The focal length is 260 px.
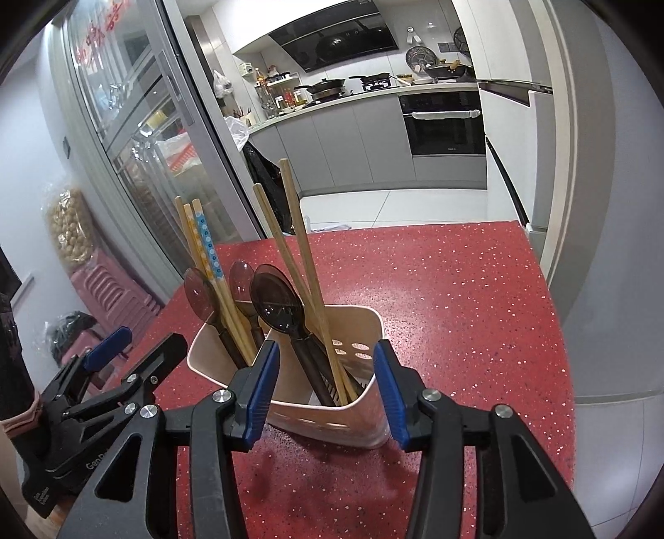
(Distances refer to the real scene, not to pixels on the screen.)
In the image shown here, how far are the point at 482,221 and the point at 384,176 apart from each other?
85.8 centimetres

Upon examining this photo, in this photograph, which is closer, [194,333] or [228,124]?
[194,333]

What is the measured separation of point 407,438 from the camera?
0.064 meters

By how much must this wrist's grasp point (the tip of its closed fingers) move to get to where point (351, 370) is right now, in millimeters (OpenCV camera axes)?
(25, 48, 107)

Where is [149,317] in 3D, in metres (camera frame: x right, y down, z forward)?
(-1.068, 0.210, 1.286)

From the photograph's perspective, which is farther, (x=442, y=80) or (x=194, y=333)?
(x=442, y=80)

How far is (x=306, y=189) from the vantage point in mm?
2231

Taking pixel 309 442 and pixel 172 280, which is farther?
pixel 172 280

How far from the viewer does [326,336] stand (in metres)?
0.185

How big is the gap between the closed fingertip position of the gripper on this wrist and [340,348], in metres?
0.094

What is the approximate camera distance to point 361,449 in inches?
8.34

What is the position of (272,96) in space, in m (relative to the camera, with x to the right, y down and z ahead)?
(-0.492, -1.780, 1.910)

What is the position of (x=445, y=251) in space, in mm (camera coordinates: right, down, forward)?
(200, -53, 383)

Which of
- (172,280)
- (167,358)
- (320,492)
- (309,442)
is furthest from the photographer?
(172,280)

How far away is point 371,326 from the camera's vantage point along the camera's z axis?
17.9cm

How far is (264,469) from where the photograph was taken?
21.9cm

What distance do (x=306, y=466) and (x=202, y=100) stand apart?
0.672 meters

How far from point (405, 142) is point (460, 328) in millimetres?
1711

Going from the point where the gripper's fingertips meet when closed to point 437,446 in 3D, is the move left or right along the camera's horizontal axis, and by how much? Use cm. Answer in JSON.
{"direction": "right", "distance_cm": 3.0}

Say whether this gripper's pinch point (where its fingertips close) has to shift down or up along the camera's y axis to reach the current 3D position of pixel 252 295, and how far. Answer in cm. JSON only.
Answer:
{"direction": "up", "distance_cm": 2.7}

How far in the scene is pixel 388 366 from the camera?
0.319ft

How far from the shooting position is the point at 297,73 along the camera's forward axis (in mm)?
1812

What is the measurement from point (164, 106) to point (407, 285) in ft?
2.271

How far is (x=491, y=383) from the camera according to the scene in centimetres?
21.1

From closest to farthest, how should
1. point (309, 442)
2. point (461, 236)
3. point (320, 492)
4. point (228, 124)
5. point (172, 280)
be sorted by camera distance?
point (320, 492), point (309, 442), point (461, 236), point (228, 124), point (172, 280)

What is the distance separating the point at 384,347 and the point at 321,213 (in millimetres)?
1921

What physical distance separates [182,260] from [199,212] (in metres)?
1.016
